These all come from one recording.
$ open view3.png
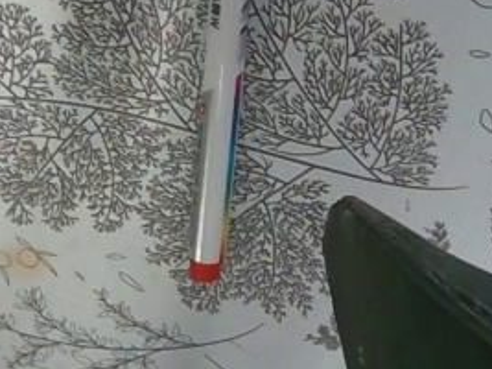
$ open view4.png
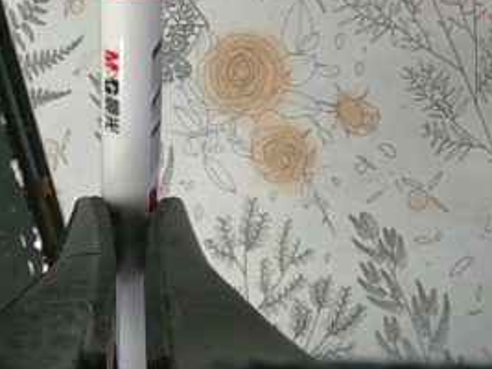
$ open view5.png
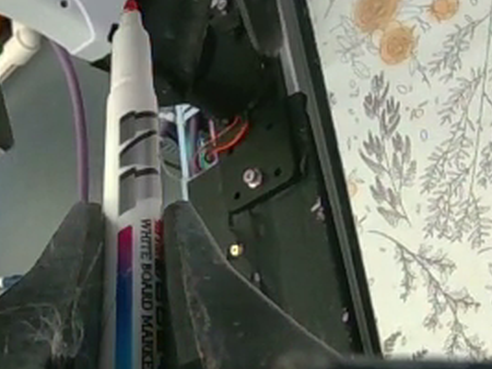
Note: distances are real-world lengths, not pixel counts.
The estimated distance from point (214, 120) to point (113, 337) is 53 centimetres.
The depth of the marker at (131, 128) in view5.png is 15 centimetres.
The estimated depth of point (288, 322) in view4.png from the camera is 39 centimetres.
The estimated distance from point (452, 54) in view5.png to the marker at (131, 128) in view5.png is 41 centimetres.
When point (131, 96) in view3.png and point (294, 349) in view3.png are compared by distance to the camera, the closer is point (131, 96) in view3.png.
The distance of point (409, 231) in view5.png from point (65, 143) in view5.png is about 43 centimetres.
